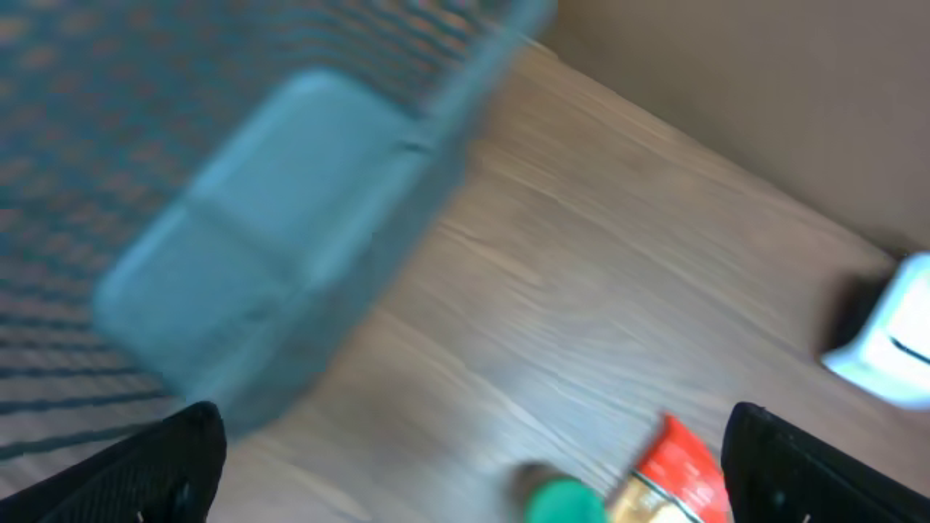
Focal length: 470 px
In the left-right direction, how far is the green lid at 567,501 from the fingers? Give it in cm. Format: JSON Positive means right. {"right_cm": 7.9}
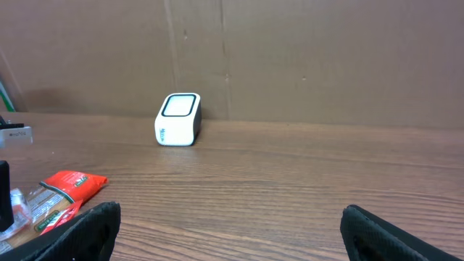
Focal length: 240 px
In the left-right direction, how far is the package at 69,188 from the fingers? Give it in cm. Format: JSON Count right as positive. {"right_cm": -25.2}
